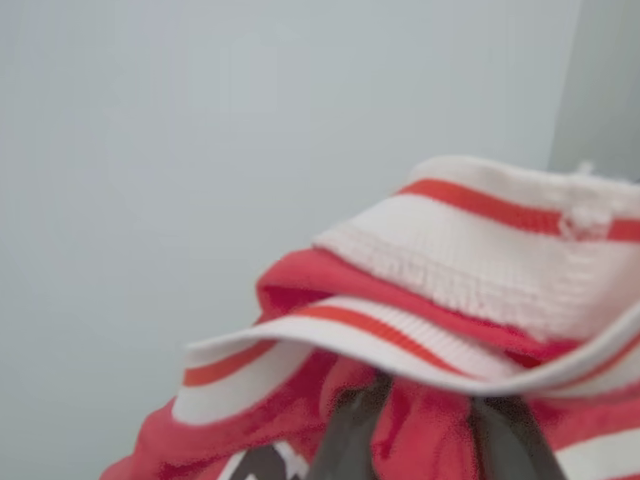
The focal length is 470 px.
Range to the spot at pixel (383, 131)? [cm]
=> about 41.2 centimeters
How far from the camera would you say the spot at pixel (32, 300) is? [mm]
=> about 304 millimeters
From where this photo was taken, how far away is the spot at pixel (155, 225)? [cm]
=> about 32.8 centimeters
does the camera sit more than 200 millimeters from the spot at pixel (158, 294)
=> yep
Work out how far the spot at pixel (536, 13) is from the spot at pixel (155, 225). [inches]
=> about 17.1 inches
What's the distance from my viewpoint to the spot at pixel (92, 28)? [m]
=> about 0.267 meters
